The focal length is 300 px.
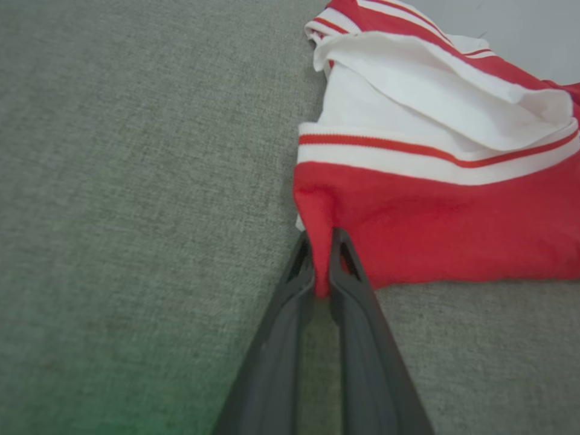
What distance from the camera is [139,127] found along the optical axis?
0.111 meters

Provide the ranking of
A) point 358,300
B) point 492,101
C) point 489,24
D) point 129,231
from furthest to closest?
point 489,24 → point 492,101 → point 129,231 → point 358,300

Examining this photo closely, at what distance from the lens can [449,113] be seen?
134mm

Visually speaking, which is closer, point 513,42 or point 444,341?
point 444,341

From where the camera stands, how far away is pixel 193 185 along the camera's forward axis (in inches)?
4.09

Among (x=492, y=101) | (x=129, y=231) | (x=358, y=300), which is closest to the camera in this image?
(x=358, y=300)

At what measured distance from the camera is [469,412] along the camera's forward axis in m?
0.085

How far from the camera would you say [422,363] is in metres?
0.089

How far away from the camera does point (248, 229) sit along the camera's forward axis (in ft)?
0.330

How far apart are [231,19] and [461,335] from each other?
0.196 metres

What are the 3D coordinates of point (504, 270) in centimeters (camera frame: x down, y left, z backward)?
(2.2, -9.0, -11.4)

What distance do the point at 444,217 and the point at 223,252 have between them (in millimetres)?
90

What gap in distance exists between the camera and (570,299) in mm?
121

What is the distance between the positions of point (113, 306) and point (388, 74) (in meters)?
0.148

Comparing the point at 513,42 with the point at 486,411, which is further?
the point at 513,42

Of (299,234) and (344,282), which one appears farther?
(299,234)

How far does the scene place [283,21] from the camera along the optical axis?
189 mm

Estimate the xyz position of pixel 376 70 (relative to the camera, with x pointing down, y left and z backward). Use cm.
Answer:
(-7.3, -4.3, -14.4)

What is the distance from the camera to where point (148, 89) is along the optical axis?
122 mm

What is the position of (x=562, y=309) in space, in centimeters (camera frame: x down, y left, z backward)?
(4.1, -12.3, -11.7)

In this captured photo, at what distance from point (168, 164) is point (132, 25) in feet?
0.284

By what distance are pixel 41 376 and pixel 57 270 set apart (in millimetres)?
26

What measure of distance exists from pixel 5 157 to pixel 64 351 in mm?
63
